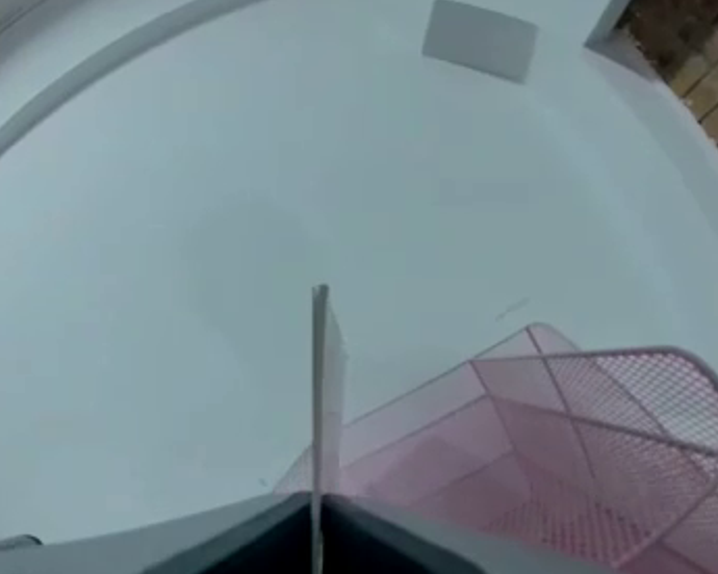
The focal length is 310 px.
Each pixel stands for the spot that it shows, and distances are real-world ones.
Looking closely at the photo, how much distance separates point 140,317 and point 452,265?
0.506m

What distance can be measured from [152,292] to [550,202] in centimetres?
70.2

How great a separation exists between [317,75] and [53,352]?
2.437 ft

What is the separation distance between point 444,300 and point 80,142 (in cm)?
85.6

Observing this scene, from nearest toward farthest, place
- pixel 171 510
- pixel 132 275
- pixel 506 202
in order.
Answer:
pixel 171 510 → pixel 132 275 → pixel 506 202

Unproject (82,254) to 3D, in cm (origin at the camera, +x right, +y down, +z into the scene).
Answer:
(-51.4, -8.2, 47.3)

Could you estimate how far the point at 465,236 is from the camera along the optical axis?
50.2cm

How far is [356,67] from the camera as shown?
0.618m

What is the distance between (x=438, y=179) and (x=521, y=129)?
236 millimetres

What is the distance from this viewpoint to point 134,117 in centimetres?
57.7

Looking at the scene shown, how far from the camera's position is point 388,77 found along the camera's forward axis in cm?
61.0

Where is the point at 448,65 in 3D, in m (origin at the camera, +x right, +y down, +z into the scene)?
(0.197, -0.488, 0.631)

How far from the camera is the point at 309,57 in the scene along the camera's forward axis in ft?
2.063

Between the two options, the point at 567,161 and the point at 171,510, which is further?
the point at 567,161

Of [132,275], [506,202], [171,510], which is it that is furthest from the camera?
[506,202]

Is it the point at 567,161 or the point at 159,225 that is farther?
the point at 567,161

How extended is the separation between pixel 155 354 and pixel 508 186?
0.657 meters

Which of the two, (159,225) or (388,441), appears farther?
(159,225)

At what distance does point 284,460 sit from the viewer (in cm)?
38.8

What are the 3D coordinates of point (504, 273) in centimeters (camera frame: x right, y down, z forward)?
(23.1, -2.6, 48.6)

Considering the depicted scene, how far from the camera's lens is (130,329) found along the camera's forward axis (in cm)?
43.5

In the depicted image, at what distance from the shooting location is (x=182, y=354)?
1.403ft

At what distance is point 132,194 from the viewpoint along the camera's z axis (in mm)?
513
